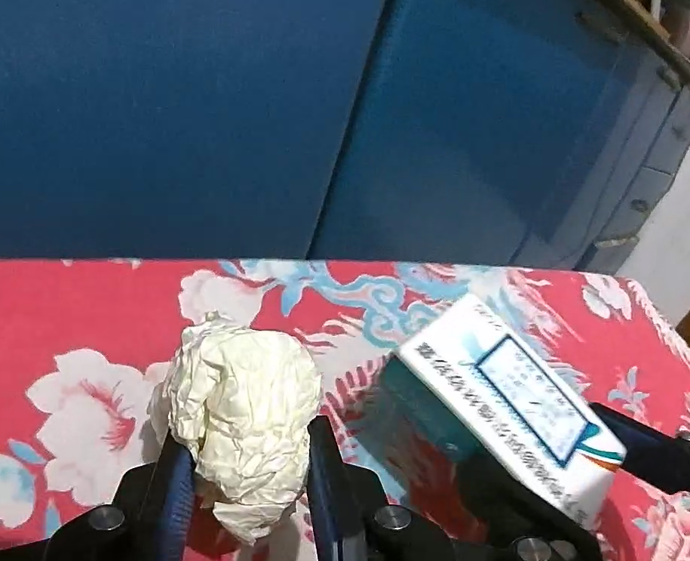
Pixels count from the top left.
range to the crumpled paper ball @ <237, 396>	9cm
distance from camera to pixel <379, 537>	7cm
pixel <321, 278> depth from viewpoint	22cm
measured depth of pixel <338, 555>	7cm
